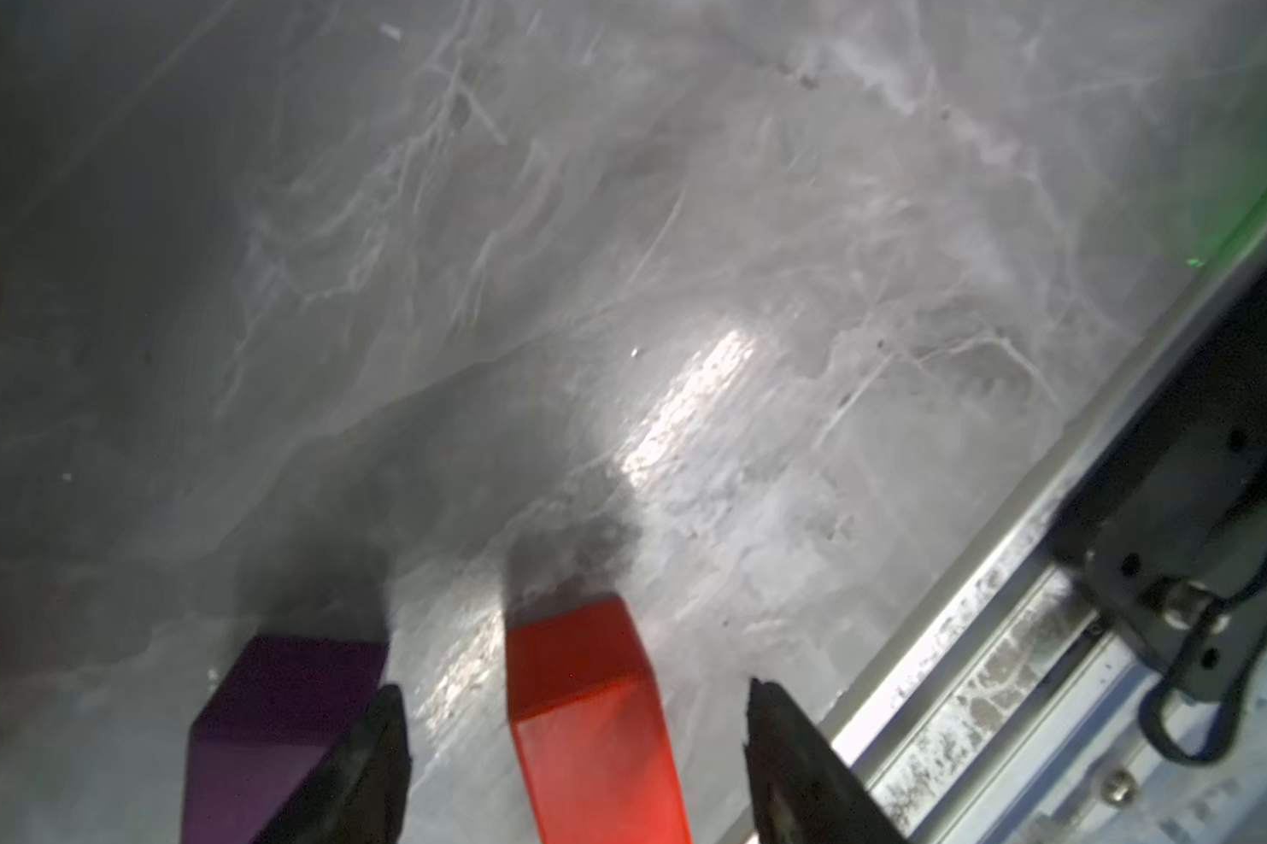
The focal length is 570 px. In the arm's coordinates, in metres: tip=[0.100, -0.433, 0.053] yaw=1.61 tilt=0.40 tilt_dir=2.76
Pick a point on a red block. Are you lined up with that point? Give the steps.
Red block: at (585, 706)
Going straight down, the gripper lands at: (579, 636)
Gap right in the picture ≈ 0.000 m
Gap up in the picture ≈ -0.007 m
Picture right, in the arm's axes = (cos(yaw), sin(yaw)) = (cos(1.61), sin(1.61)) = (-0.039, 0.999)
Picture up, in the arm's axes = (-sin(yaw), cos(yaw)) = (-0.999, -0.039)
Move = gap right · picture right + gap up · picture up = 0.000 · (-0.039, 0.999) + (-0.007) · (-0.999, -0.039) = (0.007, 0.000) m
Target = tip + move = (0.100, -0.433) + (0.007, 0.000) = (0.107, -0.433) m
Length of the move = √(0.007² + 0.000²) = 0.007 m
Lined up (within 0.02 m)? 0.007 < 0.02, so yes
